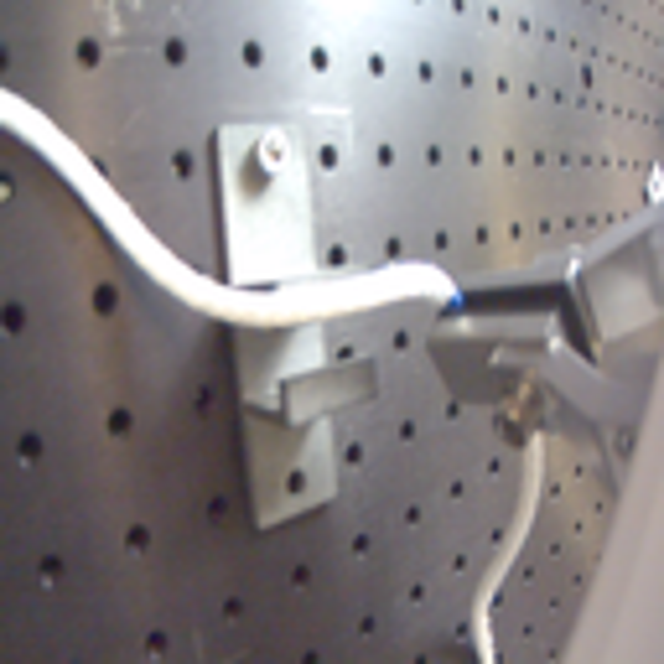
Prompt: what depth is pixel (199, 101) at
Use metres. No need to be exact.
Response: 0.15

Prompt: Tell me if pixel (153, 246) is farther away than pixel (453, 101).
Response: nope

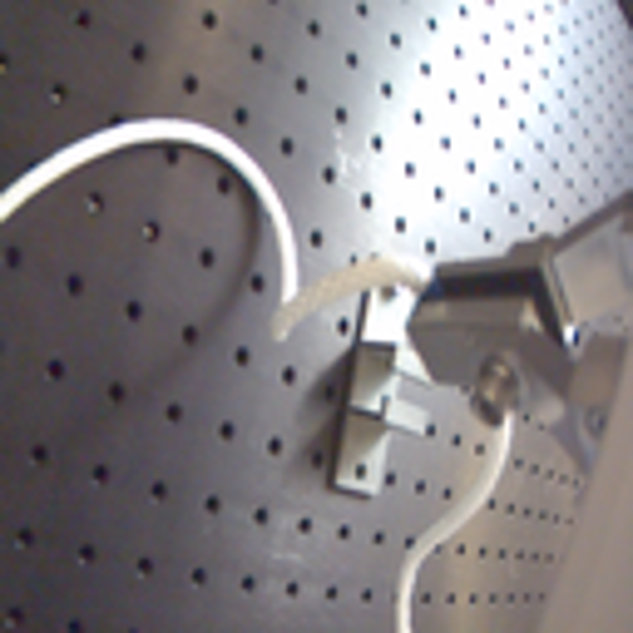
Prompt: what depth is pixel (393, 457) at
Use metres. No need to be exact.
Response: 0.27

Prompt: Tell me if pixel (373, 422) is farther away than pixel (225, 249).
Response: yep

